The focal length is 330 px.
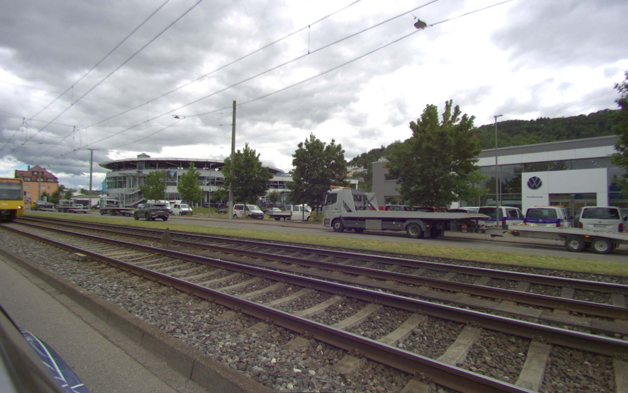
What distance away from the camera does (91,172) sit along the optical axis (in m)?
72.9

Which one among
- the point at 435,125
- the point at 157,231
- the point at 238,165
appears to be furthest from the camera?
the point at 238,165

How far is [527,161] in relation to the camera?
92.5 ft

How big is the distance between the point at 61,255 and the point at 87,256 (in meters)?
1.69

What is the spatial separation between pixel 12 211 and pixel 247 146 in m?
21.6

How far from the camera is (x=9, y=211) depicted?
2671cm

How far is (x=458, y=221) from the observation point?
48.1 feet

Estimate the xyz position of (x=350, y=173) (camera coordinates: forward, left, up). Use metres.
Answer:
(28.79, -3.61, 1.86)

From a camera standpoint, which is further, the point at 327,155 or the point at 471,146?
the point at 327,155

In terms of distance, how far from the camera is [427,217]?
15010 mm

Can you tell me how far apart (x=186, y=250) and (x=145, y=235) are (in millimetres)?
7604

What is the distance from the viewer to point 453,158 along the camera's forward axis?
20.1 metres

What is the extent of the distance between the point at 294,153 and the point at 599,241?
2075 cm

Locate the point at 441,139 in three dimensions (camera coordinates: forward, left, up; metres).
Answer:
(18.50, -7.50, 3.07)

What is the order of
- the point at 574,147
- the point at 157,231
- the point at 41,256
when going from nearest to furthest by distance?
the point at 41,256
the point at 157,231
the point at 574,147

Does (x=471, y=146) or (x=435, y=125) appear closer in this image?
(x=471, y=146)

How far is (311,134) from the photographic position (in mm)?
28484

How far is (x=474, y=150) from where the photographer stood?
20.0m

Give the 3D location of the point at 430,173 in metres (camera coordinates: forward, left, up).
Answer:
(19.04, -7.08, 1.23)

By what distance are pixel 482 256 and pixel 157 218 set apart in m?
27.1

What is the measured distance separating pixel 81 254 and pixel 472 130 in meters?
20.0

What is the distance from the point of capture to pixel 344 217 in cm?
1848
